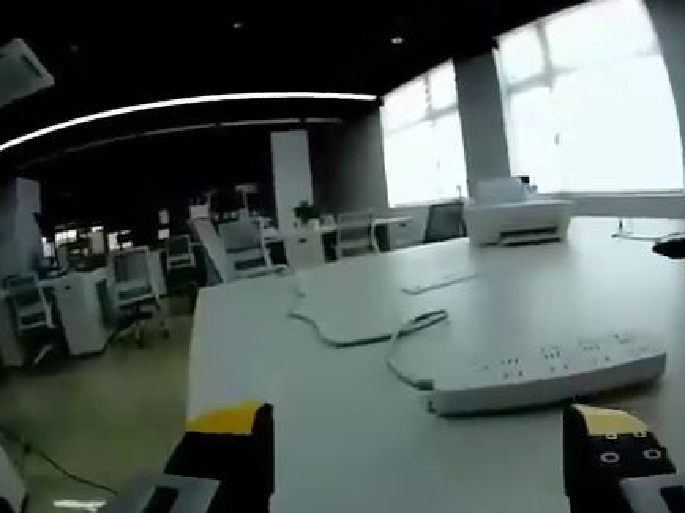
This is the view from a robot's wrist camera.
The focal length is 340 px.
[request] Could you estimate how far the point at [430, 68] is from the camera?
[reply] Roughly 373.3 cm from the viewpoint.
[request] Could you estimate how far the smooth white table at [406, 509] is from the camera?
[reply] Roughly 16.7 cm from the viewpoint.
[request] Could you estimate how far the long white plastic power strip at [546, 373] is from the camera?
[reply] Roughly 23.1 cm from the viewpoint.
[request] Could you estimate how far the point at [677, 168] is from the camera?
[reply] Roughly 145.9 cm from the viewpoint.
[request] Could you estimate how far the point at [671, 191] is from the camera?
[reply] Roughly 154.7 cm from the viewpoint.
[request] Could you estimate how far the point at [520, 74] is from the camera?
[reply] Roughly 263.9 cm from the viewpoint.
